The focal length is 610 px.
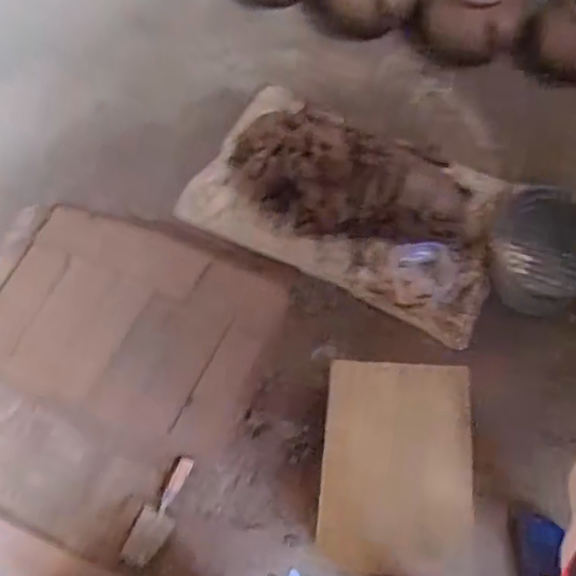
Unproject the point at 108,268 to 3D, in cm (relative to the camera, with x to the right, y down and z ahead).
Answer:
(-44.5, -4.7, 153.3)

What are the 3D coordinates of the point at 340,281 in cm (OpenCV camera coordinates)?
(14.0, -1.7, 164.7)

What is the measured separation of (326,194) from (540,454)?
801mm

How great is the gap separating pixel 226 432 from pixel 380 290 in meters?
0.534

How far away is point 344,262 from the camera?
1.639m

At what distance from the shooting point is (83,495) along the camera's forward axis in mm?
1423

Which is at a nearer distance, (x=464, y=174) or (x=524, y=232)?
(x=524, y=232)

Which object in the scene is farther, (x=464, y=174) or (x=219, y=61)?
(x=219, y=61)

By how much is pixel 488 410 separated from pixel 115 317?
931 mm

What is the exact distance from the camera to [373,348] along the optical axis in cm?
155.3

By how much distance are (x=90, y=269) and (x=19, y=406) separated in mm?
366

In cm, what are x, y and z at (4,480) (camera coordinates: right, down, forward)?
(-66.5, 45.2, 143.6)

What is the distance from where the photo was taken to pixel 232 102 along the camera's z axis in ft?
6.712

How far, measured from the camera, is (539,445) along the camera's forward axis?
4.573ft

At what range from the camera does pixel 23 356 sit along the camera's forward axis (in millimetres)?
1487

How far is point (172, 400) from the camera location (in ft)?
4.818

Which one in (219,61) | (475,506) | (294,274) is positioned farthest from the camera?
(219,61)

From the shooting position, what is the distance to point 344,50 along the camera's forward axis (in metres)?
1.845

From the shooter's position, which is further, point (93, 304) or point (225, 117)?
point (225, 117)

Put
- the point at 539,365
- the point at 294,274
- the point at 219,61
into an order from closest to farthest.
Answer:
1. the point at 539,365
2. the point at 294,274
3. the point at 219,61

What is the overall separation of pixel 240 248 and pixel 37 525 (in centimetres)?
83.1

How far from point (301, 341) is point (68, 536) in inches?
27.97

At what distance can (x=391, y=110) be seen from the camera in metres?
1.961
